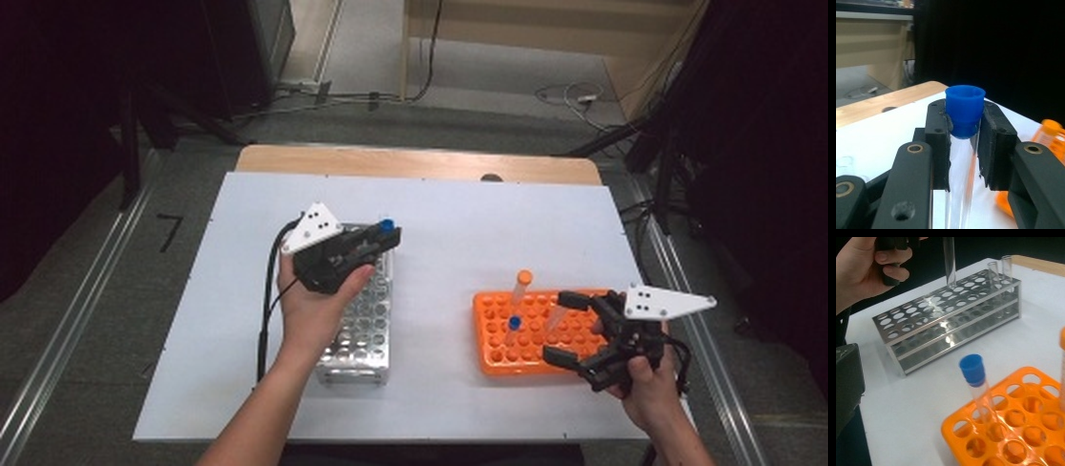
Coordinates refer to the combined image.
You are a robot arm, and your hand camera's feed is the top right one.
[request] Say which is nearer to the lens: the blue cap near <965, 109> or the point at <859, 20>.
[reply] The blue cap near <965, 109>.
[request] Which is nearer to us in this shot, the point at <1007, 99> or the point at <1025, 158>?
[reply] The point at <1025, 158>.
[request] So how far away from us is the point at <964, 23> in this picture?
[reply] 4.3 feet.
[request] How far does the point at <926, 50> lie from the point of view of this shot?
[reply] 4.7 feet.
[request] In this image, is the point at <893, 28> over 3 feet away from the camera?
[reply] Yes.
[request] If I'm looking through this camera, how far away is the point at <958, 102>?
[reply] 0.3 feet.
